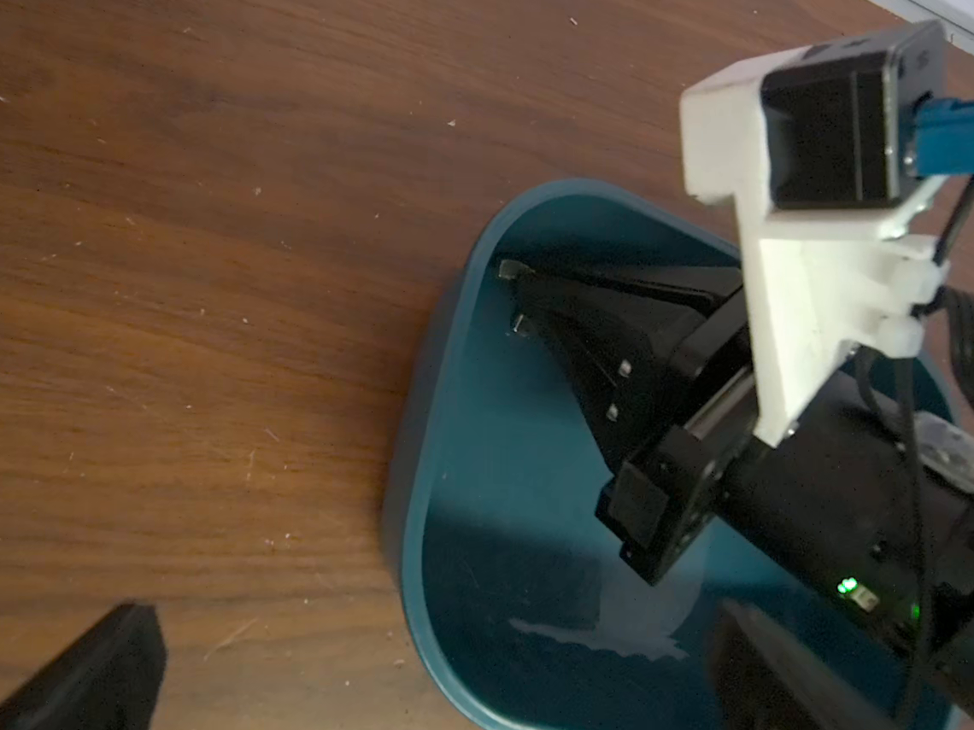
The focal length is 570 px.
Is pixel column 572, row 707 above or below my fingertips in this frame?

Below.

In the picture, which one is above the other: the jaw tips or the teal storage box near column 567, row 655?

The jaw tips.

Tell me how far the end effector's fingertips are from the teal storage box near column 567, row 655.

17.0 cm.

